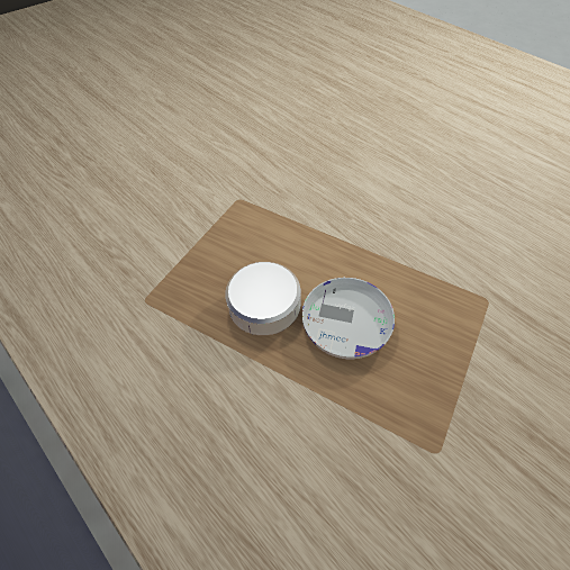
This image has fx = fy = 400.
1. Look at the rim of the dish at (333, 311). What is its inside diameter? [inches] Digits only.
4.0
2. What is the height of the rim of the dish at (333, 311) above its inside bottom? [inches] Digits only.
0.6
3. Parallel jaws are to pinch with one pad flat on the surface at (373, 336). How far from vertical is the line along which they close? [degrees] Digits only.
1
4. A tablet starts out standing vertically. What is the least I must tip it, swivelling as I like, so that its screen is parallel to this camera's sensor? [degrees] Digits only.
55
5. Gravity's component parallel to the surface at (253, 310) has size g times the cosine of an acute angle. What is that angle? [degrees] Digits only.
89
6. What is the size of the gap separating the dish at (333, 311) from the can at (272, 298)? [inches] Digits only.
0.2
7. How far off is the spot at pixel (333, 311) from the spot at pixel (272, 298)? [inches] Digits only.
3.0
